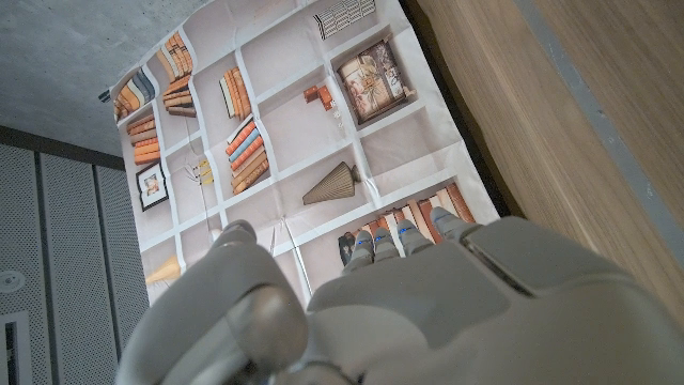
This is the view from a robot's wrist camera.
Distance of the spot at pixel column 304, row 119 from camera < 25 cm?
no

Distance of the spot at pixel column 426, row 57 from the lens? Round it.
54 cm or so.

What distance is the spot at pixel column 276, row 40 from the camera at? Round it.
Approximately 59 cm.

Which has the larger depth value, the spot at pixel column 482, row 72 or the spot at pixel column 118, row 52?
Probably the spot at pixel column 118, row 52.

